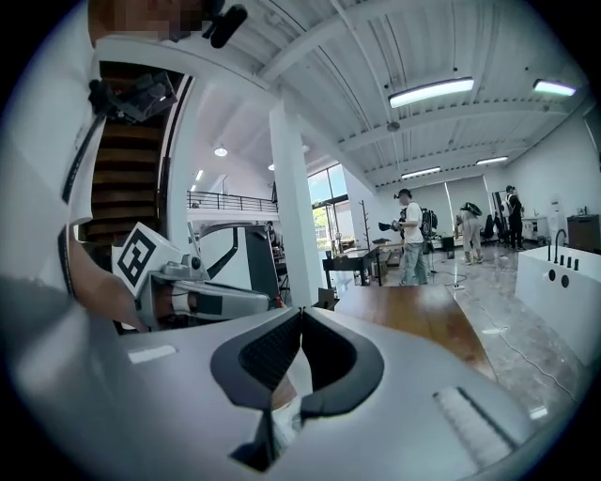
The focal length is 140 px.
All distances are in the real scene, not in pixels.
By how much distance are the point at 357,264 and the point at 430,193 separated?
14.653 feet

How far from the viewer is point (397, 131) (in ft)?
5.385

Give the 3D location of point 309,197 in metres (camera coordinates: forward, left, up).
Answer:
(1.259, -0.062, 0.374)

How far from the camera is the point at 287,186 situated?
118.1cm

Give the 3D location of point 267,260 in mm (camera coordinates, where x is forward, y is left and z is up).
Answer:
(1335, 342, -211)

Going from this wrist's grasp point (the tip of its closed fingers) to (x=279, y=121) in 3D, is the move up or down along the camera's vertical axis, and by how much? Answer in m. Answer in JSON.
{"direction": "up", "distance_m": 1.246}

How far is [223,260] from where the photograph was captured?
1.065 meters

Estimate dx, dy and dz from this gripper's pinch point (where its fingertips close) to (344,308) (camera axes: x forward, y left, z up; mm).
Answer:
(552, -217, -300)

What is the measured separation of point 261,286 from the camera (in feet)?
4.077

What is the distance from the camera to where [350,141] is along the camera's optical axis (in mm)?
2262

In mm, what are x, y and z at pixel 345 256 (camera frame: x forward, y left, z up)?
(1518, -469, -190)

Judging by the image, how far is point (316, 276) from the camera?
1.202 m

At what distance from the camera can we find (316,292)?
1176mm

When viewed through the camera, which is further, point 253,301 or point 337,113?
point 337,113

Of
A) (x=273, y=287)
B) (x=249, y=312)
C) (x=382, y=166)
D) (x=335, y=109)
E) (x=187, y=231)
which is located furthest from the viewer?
(x=382, y=166)

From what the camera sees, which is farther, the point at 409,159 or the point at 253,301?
the point at 409,159

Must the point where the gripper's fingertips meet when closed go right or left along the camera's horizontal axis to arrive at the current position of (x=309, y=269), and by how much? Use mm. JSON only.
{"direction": "right", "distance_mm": 63}

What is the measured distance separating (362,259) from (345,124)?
2.186 meters

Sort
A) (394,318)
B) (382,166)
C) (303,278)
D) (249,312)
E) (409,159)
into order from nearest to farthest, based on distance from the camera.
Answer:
1. (249,312)
2. (394,318)
3. (303,278)
4. (409,159)
5. (382,166)

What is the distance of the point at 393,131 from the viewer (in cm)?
151.9

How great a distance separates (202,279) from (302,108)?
6.873 ft

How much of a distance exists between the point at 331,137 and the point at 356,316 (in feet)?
8.509

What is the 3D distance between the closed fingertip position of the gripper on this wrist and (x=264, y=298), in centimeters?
5.9

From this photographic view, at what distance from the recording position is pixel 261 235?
4.372 ft

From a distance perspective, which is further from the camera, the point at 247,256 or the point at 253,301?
the point at 247,256

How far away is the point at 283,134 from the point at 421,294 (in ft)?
5.337

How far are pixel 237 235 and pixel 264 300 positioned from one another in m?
1.151
